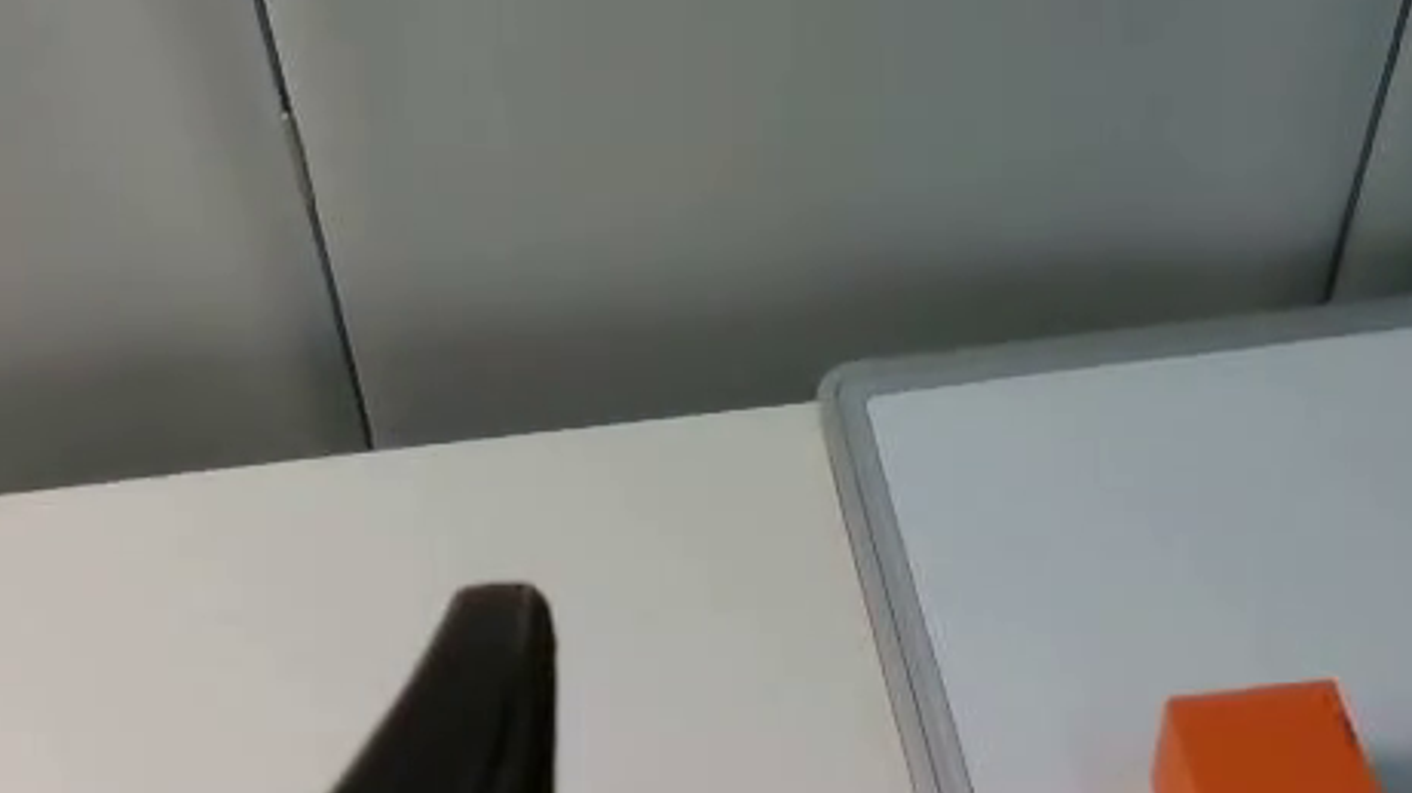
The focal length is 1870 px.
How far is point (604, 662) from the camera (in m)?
0.64
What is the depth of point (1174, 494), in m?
0.67
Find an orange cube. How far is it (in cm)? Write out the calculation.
Position in the image: (1275, 785)
Edge pixels: (1153, 779), (1376, 779)
Size in pixels = 1376 - 1153 = 223 px
Actual size ~ 6.4 cm
Distance = focal length * actual size / size in pixels = 1870 * 6.4 / 223 = 53.7 cm
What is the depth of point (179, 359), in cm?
74.3
